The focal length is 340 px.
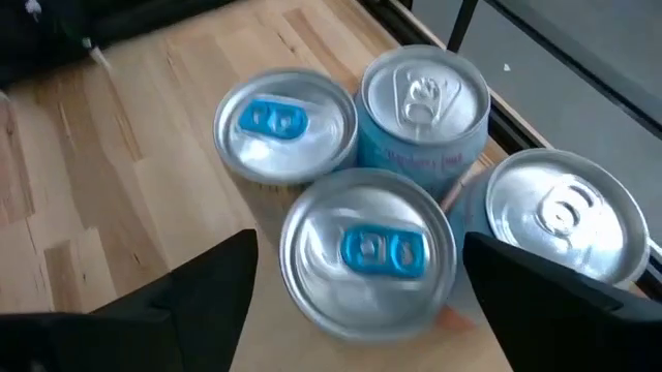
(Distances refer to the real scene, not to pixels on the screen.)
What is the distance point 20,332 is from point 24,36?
45.2 cm

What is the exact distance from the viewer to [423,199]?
0.356 feet

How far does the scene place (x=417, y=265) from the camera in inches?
3.84

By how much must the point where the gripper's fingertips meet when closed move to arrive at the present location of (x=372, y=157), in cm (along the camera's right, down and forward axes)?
(0.4, -3.0, 3.3)

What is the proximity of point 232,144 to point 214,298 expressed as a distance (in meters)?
0.06

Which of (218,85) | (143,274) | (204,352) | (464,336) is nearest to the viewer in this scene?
(204,352)

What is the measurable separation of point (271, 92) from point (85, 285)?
255mm

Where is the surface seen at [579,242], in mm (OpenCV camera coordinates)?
(84, 20, 115)

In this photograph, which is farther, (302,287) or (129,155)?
(129,155)

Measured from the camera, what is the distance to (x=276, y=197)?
11.6cm

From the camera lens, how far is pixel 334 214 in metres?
0.11

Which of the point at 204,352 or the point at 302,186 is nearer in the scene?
the point at 204,352

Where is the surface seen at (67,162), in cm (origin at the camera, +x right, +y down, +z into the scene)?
(-26.2, -2.2, 32.1)

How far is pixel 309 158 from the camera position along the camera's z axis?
0.12 meters

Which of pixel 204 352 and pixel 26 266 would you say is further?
pixel 26 266

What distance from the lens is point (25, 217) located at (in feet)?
0.97

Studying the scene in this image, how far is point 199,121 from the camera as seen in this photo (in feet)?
1.13

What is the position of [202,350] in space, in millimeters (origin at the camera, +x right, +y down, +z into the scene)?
(-28, 35, 70)

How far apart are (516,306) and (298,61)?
35.8 cm

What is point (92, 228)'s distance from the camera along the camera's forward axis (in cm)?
29.0

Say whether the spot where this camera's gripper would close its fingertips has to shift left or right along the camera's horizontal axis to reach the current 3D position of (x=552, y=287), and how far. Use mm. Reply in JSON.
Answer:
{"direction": "right", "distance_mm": 34}

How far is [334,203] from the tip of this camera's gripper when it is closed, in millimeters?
18

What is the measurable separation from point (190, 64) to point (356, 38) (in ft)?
0.64

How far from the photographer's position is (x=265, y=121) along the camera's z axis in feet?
0.40

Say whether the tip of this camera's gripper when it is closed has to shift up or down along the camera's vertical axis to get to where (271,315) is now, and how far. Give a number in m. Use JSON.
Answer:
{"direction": "down", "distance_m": 0.066}

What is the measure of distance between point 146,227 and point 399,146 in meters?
0.25

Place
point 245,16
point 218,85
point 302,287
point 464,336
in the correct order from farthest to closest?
1. point 245,16
2. point 218,85
3. point 464,336
4. point 302,287
